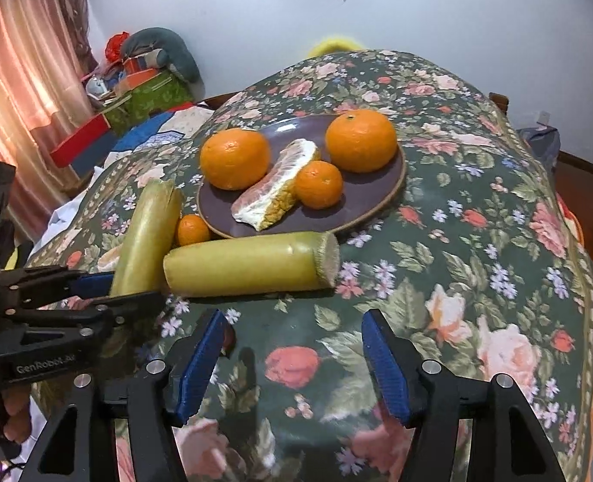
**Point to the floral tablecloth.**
[472, 265]

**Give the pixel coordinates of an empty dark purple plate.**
I can't see the empty dark purple plate here.

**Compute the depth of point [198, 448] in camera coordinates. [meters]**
I'd say 0.099m.

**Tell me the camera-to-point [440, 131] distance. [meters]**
The depth is 0.293m.

